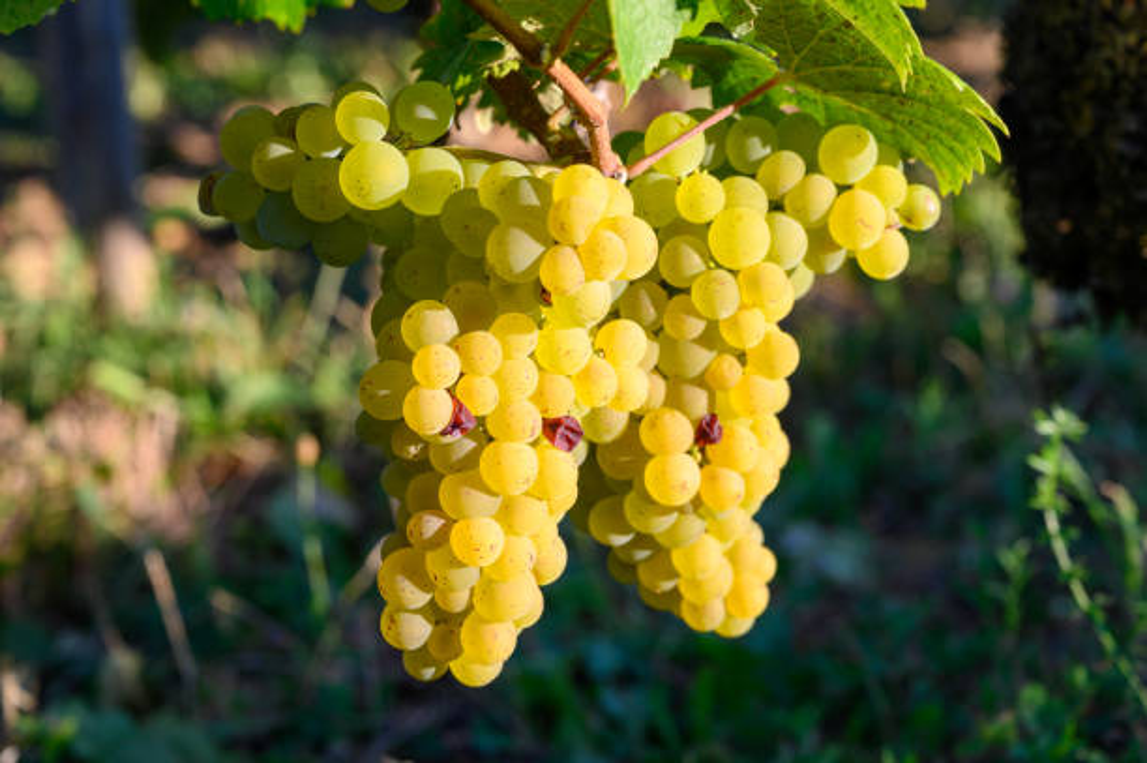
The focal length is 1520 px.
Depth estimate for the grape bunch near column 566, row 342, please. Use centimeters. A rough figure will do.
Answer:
About 33 centimeters.
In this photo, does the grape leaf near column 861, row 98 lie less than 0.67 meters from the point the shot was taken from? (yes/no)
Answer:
Yes.
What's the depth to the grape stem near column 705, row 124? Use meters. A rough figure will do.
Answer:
About 0.35 meters.
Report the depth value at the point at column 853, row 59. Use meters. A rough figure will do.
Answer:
About 0.35 meters.
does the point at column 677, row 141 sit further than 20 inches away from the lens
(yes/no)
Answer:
No.
